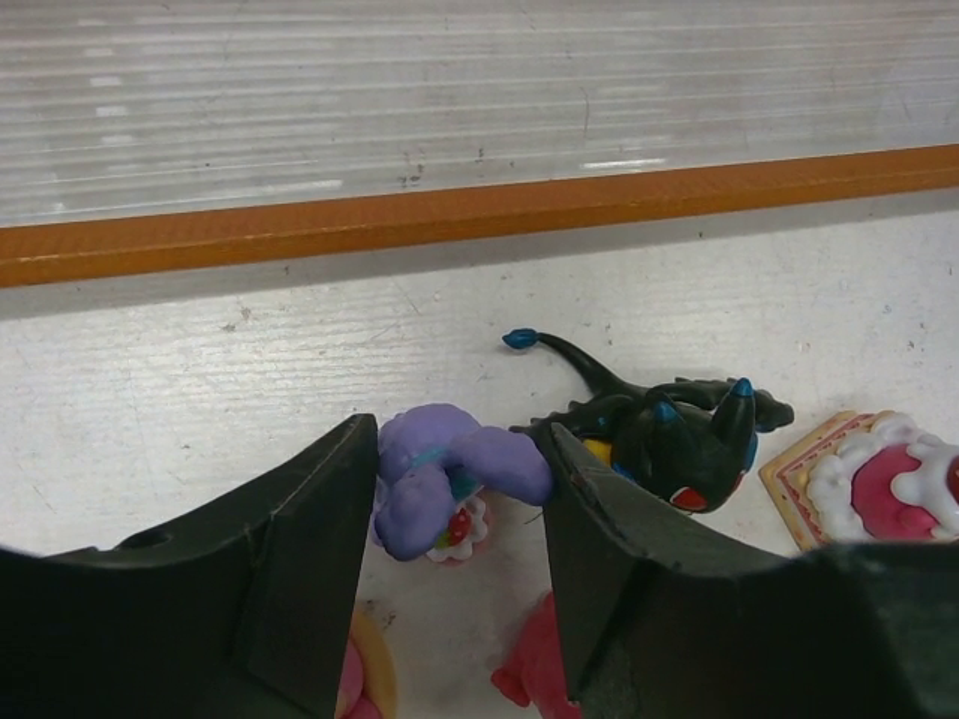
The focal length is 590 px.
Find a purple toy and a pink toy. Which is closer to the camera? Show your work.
Purple toy: pixel (441, 456), depth ≈ 13.0 cm
Pink toy: pixel (531, 674), depth ≈ 17.4 cm
Comparison: 13.0 < 17.4
Answer: purple toy
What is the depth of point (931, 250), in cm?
24.6
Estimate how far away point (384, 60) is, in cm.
21.1
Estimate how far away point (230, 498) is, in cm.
9.2
